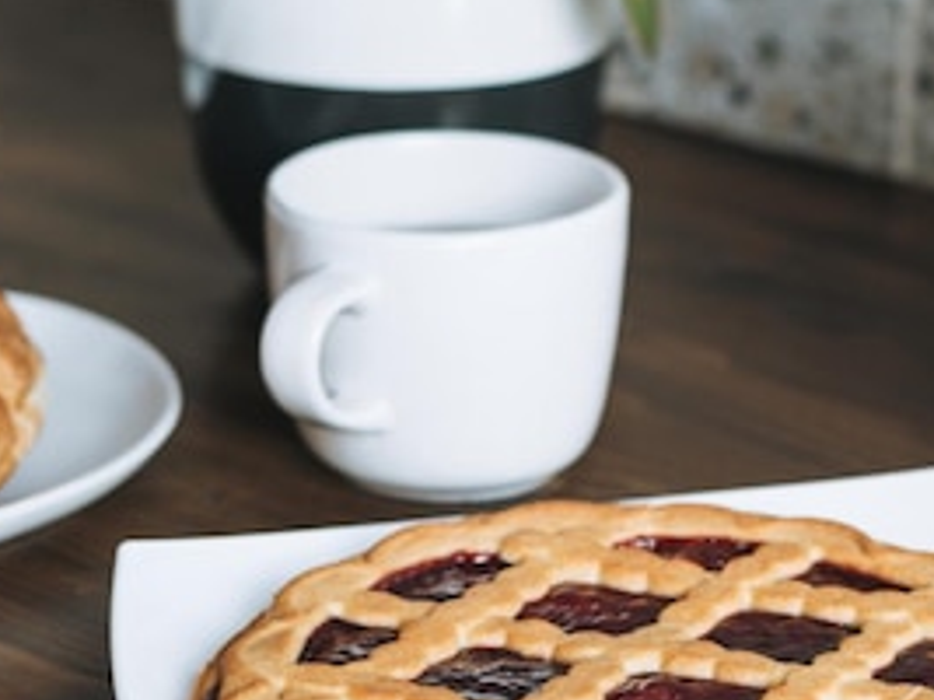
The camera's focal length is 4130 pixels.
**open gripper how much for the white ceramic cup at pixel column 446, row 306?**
Approx. 0.096 m

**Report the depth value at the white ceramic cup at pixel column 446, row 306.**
Approx. 1.119 m

